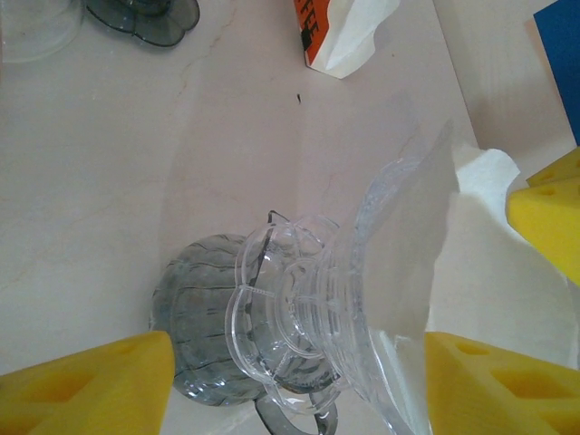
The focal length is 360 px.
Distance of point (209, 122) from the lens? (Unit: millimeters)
approximately 286 millimeters

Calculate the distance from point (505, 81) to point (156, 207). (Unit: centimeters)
approximately 66.9 centimeters

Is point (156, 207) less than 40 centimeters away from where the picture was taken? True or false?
true

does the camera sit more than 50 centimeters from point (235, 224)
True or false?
false

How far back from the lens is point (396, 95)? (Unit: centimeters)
approximately 49.2 centimeters

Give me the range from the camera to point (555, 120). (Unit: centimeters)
approximately 59.6 centimeters

